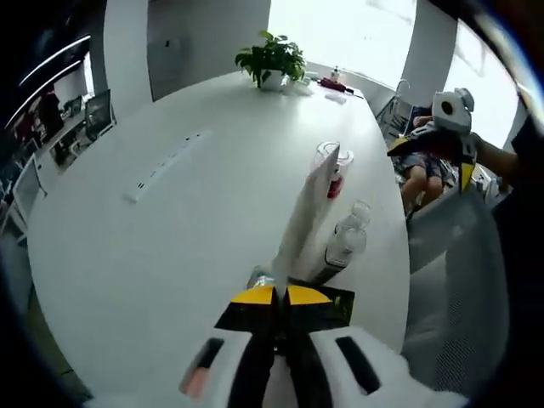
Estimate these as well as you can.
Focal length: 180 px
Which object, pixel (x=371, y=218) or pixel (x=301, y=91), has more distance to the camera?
pixel (x=301, y=91)
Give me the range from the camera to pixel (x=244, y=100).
around 0.690m
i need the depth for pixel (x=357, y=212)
around 0.180m
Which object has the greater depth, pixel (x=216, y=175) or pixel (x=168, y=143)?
pixel (x=168, y=143)
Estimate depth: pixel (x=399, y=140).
around 0.243m
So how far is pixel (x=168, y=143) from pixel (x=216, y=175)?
around 0.233m
